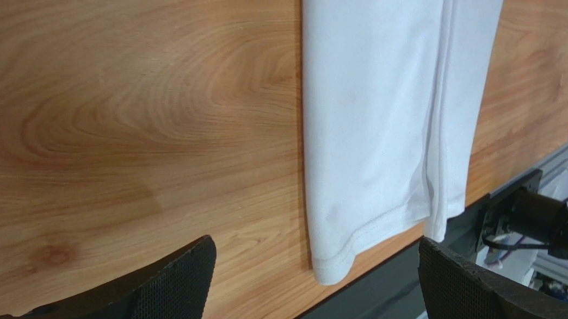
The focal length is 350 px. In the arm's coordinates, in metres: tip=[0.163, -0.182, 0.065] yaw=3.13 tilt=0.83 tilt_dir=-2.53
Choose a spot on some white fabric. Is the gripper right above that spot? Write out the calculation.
White fabric: at (397, 52)
Going straight down, the gripper lands at: (239, 197)
Gap right in the picture ≈ 0.125 m
Gap up in the picture ≈ 0.071 m
Picture right, in the arm's axes = (cos(yaw), sin(yaw)) = (cos(3.13), sin(3.13)) = (-1.000, 0.012)
Picture up, in the arm's axes = (-sin(yaw), cos(yaw)) = (-0.012, -1.000)
Move = gap right * picture right + gap up * picture up = 0.125 * (-1.000, 0.012) + 0.071 * (-0.012, -1.000) = (-0.126, -0.069) m
Target = tip + move = (0.163, -0.182) + (-0.126, -0.069) = (0.037, -0.251) m
Length of the move = sqrt((-0.126)^2 + (-0.069)^2) = 0.144 m
Lined up (within 0.02 m)? 0.144 >= 0.02, so no
